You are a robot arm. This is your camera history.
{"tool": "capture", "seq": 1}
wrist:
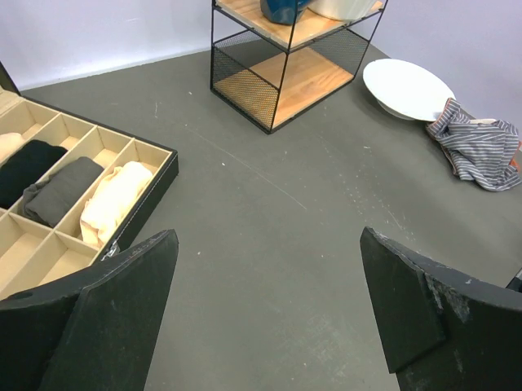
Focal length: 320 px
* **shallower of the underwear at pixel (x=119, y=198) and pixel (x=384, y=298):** pixel (x=384, y=298)
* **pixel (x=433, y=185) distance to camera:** 22.4 inches
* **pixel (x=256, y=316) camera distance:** 15.0 inches
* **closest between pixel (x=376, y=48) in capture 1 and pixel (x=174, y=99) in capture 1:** pixel (x=174, y=99) in capture 1
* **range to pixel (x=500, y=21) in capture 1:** 26.4 inches
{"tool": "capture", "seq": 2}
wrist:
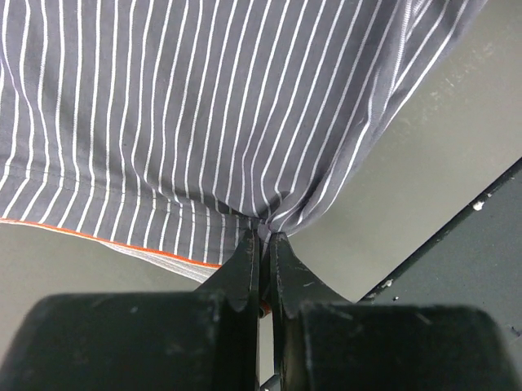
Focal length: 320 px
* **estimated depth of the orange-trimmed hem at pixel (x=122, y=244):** 6.0 inches
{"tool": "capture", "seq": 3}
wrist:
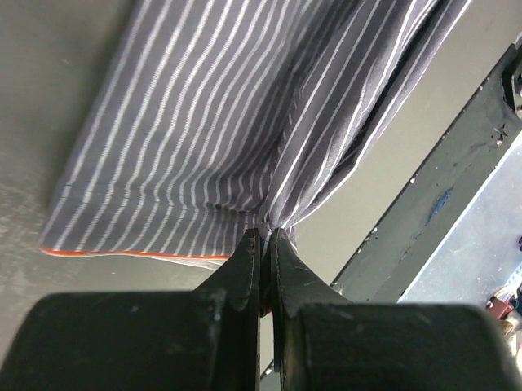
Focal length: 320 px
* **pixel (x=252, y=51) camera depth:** 5.7 inches
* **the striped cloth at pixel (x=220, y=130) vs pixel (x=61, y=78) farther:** the striped cloth at pixel (x=220, y=130)
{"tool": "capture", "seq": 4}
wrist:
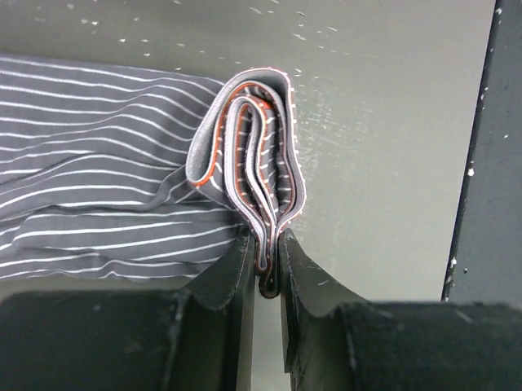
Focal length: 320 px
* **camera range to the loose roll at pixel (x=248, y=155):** 5.1 inches
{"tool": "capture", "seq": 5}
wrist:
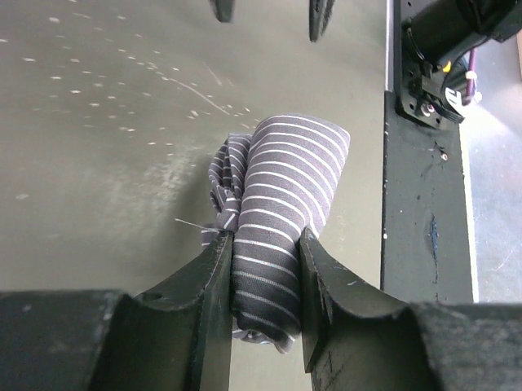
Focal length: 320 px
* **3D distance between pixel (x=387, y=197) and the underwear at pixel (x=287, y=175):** 7.0 inches
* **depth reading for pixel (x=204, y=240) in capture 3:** 6.5 inches
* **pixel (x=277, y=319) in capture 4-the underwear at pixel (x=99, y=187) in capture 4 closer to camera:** the underwear at pixel (x=99, y=187) in capture 4
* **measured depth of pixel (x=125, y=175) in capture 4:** 5.2 inches
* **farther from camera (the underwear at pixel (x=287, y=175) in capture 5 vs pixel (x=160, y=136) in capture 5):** pixel (x=160, y=136) in capture 5
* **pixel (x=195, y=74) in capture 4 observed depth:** 6.2 inches
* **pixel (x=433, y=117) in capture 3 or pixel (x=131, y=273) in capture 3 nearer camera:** pixel (x=131, y=273) in capture 3
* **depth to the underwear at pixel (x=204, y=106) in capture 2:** 5.5 inches
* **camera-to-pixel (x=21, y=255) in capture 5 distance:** 6.1 inches
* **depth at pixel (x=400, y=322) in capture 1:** 4.1 inches
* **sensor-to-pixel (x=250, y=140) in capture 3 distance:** 6.4 inches
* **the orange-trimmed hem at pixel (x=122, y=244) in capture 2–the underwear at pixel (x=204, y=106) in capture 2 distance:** 3.0 inches
